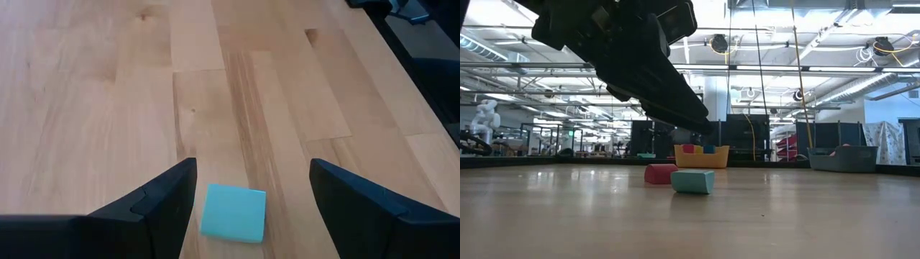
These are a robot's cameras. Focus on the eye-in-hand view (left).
Query: What's the depth to the cyan wooden cube at column 231, row 211 in millimetres? Answer in a sentence.
Result: The distance between the lens and the cyan wooden cube at column 231, row 211 is 135 mm.
Query: Set the gripper width for the cyan wooden cube at column 231, row 211: how wide is it in millimetres? Answer in a sentence.
Result: The real-world width of the cyan wooden cube at column 231, row 211 is close to 36 mm.
